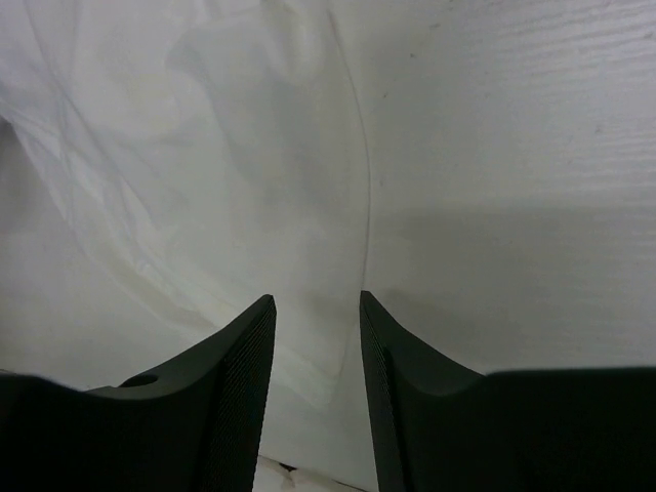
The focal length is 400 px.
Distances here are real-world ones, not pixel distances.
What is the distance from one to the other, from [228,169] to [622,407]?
0.194 metres

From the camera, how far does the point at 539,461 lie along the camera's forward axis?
2.9 centimetres

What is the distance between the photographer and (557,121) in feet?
0.426

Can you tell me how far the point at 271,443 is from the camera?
23.0 centimetres

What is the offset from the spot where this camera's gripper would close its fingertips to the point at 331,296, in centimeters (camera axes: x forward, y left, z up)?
(3.9, -0.6, -0.3)

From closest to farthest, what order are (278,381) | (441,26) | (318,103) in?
(441,26)
(318,103)
(278,381)

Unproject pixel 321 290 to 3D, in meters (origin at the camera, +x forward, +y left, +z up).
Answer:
(0.190, 0.004, -0.019)

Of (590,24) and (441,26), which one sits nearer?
(590,24)

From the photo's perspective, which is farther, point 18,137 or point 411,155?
point 18,137

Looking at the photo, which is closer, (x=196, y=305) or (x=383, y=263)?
(x=383, y=263)

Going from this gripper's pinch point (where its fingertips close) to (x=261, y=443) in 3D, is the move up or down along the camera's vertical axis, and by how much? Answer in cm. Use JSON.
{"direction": "down", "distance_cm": 9.3}

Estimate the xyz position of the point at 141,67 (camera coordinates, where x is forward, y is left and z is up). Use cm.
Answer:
(21.7, 10.2, 9.9)

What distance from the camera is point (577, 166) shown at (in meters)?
0.129

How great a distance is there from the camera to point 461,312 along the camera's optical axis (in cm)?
15.9

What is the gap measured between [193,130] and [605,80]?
178mm

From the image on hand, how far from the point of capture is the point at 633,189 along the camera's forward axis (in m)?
0.123

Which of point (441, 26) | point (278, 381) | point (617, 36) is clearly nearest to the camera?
point (617, 36)

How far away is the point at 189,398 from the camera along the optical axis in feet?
0.204

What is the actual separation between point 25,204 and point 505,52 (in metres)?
0.352

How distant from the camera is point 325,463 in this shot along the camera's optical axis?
0.696 ft

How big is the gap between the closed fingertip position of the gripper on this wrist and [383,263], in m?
0.038

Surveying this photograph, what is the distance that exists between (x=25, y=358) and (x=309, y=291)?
0.342 m

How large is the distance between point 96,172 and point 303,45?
170 millimetres

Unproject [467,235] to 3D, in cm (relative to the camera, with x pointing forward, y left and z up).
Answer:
(15.1, -5.2, 0.5)

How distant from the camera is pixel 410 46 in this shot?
5.80 inches

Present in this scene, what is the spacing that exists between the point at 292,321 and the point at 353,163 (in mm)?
85

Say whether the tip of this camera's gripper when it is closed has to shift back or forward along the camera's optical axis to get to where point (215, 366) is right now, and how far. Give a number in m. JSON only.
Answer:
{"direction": "back", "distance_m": 0.067}
